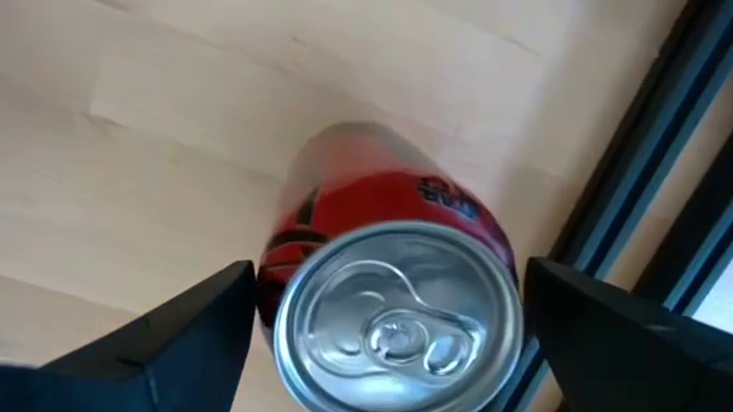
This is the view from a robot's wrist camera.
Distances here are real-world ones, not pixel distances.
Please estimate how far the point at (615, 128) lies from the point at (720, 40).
51 mm.

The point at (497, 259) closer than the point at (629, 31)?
Yes.

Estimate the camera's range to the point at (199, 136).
193 mm.

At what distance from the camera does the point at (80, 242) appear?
201 mm.

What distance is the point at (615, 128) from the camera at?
210 mm.

